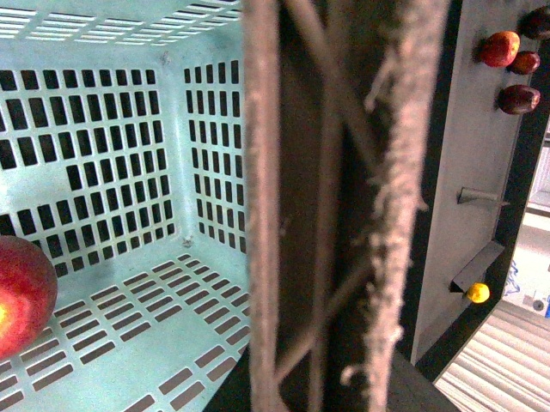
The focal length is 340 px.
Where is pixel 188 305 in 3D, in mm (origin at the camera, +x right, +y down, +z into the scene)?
(-75, 83, 299)

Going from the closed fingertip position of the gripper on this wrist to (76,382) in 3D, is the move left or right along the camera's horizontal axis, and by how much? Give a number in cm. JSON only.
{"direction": "left", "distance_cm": 14.2}

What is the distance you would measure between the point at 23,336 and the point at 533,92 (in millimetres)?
1159

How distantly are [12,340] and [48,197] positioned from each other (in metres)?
0.110

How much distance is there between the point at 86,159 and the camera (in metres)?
0.285

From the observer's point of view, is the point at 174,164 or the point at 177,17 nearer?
the point at 177,17

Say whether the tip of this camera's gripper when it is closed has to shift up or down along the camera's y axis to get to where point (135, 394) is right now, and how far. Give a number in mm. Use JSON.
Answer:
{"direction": "down", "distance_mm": 100}

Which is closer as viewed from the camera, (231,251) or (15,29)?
(15,29)

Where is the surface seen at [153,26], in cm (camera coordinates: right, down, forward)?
(-8.0, -12.2, 22.5)

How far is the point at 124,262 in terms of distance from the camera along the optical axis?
13.05 inches

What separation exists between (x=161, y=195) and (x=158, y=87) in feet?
0.335

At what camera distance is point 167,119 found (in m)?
0.322

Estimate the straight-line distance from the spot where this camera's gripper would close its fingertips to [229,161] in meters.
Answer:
0.216

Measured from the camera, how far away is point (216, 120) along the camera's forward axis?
11.55 inches

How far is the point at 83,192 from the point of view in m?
0.291

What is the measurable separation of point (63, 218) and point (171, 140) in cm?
11.7

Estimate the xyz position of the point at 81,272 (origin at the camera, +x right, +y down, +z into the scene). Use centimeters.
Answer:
(-17.3, 5.6, 30.4)

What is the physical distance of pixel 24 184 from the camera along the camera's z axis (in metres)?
0.260

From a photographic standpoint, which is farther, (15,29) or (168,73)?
(168,73)

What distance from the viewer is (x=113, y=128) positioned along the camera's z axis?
295mm

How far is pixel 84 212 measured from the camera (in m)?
0.296

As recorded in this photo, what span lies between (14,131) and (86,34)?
0.290 ft

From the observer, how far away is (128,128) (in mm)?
305

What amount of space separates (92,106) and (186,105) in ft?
0.250

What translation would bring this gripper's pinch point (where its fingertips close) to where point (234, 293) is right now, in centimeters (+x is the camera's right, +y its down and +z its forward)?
(-4.6, 5.6, 21.7)
